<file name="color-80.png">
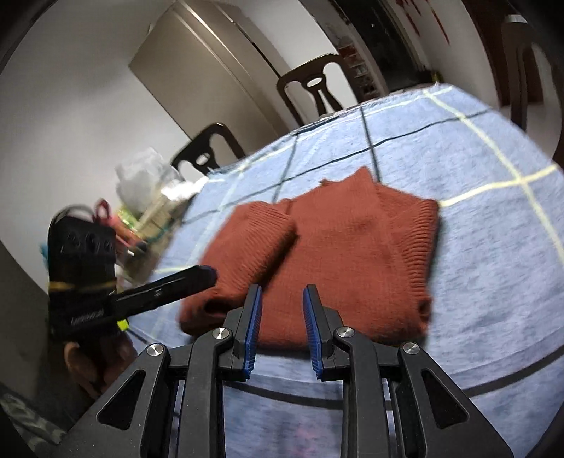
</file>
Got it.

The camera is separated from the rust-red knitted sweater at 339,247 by 18.3 cm.
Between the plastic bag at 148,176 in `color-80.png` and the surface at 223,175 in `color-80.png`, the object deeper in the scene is the plastic bag at 148,176 in `color-80.png`.
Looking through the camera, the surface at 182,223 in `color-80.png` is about 54.8 cm away.
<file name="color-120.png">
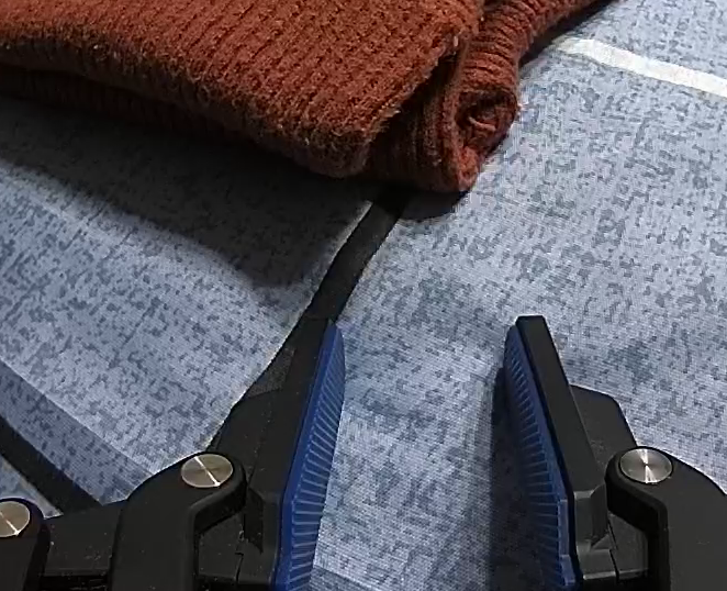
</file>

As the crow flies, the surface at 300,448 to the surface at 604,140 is 10.2 cm.
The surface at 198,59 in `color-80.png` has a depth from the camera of 87.3 cm.
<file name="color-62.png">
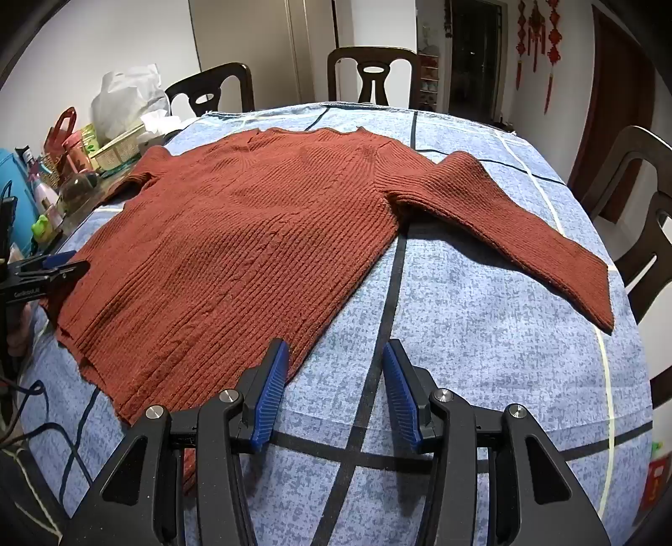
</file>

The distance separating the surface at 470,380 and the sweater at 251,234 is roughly 15.9 cm.
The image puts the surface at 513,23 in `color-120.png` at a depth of 14.4 cm.
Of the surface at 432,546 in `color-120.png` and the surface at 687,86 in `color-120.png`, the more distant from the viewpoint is the surface at 687,86 in `color-120.png`.
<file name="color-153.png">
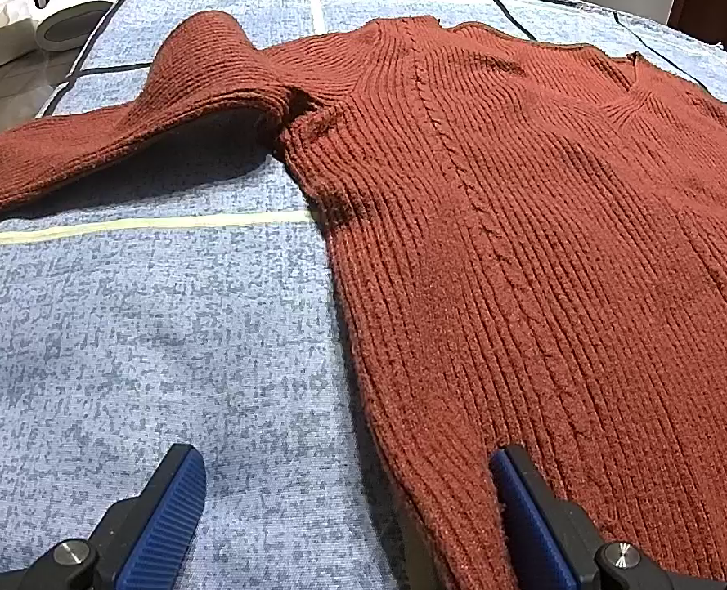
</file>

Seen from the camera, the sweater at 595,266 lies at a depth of 16.4 cm.
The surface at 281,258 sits 16.2 cm from the camera.
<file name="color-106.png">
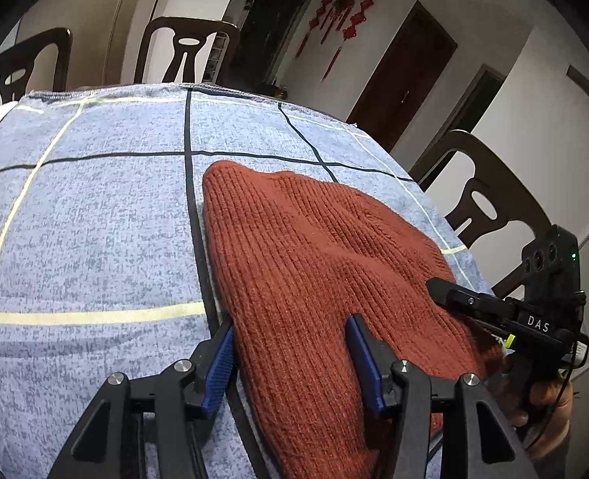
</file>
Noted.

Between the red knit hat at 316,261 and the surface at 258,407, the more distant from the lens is the red knit hat at 316,261.
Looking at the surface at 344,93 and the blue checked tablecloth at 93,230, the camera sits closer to the blue checked tablecloth at 93,230.
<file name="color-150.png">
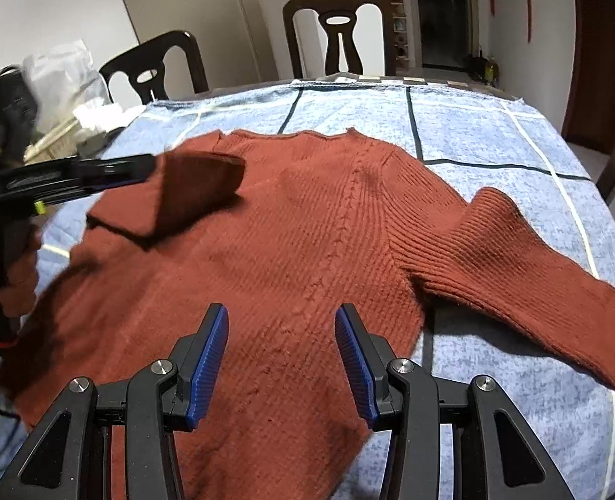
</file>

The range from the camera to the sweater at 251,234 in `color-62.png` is 16.9 cm.
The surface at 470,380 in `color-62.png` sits 10.6 cm from the camera.
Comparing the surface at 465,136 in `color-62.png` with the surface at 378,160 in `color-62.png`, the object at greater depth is the surface at 465,136 in `color-62.png`.
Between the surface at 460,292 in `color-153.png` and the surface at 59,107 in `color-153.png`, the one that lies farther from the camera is the surface at 59,107 in `color-153.png`.
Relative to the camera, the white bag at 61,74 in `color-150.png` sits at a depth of 49.2 cm.
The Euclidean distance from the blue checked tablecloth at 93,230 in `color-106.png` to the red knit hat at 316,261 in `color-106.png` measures 14.4 cm.
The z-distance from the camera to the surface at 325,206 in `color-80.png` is 23.7 cm.
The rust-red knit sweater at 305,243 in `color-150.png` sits 20.5 cm from the camera.
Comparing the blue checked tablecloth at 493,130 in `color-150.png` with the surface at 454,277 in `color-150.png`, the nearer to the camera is the surface at 454,277 in `color-150.png`.
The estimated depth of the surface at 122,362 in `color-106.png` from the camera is 8.0 cm.
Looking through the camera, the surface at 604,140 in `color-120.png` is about 14.6 cm away.
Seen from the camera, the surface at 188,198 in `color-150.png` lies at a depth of 22.5 cm.
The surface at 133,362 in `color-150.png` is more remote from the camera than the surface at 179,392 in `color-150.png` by 8.6 cm.
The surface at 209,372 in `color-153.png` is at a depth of 13.2 cm.
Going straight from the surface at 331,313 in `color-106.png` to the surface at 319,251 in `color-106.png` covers 3.7 cm.
